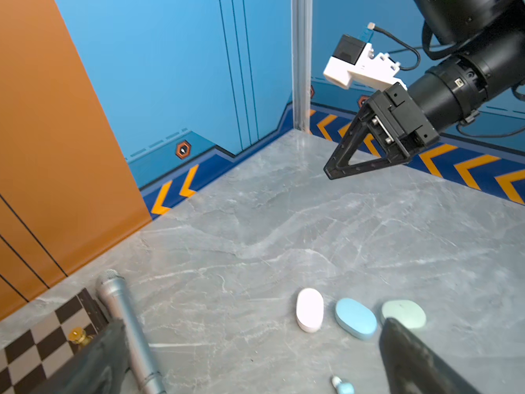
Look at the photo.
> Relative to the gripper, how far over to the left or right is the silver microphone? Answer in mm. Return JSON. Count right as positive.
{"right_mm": -237}
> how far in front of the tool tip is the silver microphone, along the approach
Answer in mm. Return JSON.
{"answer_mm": 266}
